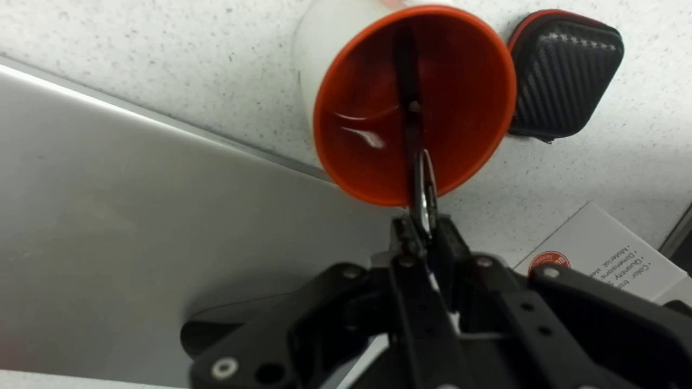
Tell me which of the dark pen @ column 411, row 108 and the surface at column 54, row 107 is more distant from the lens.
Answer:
surface at column 54, row 107
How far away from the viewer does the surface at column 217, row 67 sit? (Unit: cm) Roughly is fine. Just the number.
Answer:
22
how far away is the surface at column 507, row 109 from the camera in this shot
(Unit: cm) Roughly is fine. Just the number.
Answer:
14
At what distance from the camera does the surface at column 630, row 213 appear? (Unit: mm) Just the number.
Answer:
353
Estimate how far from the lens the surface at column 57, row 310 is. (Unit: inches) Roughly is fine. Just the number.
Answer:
11
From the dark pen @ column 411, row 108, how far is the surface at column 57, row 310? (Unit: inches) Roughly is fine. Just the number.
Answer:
11
